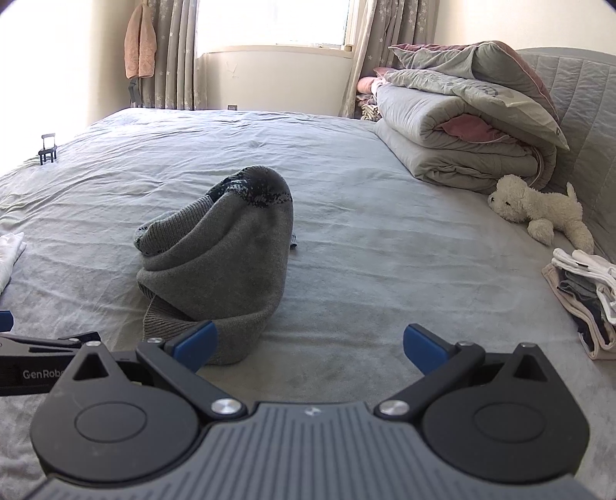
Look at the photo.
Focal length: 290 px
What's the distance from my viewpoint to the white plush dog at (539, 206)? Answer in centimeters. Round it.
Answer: approximately 51 centimeters
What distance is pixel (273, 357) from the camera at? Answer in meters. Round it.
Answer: approximately 0.25 meters
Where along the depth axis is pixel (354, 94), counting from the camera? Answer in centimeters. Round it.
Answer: approximately 205 centimeters
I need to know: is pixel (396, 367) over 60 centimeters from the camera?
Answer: no
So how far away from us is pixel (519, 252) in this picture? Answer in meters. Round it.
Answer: approximately 0.46 meters
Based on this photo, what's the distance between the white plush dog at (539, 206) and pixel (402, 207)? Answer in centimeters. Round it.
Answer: approximately 36 centimeters
